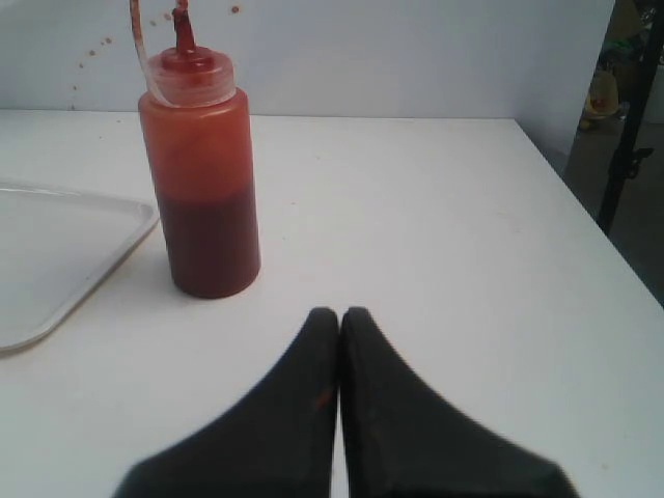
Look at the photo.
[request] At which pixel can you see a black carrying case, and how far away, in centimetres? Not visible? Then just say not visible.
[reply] not visible
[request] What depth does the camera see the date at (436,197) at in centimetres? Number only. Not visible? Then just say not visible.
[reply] not visible
